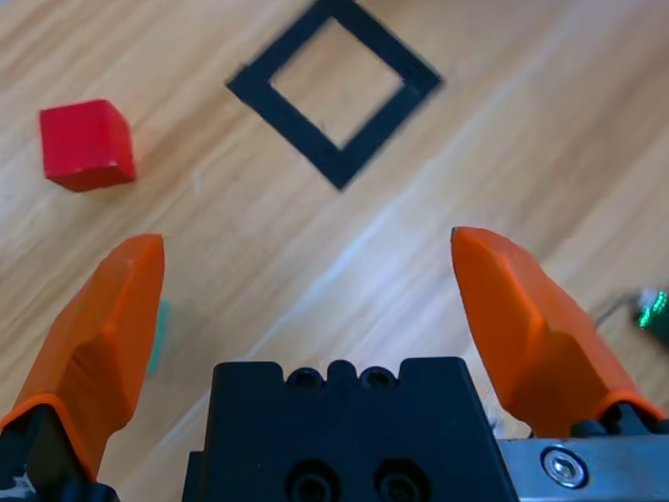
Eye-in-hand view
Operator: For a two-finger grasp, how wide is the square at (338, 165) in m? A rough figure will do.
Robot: 0.10 m
